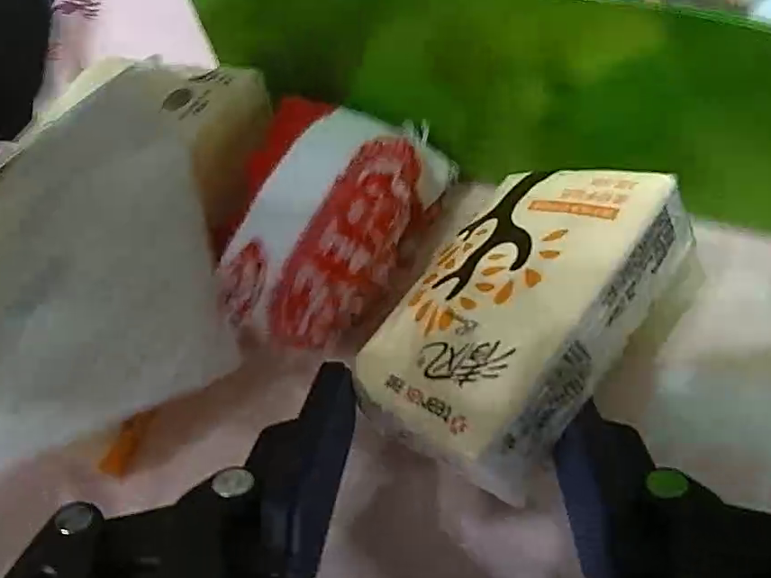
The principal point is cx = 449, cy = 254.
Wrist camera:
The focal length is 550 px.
Taking the camera as the origin, where is the red-and-white tissue pack? Express it as x, y, z in metres along x right, y forward, z up.
=> (-0.030, 0.127, -0.004)
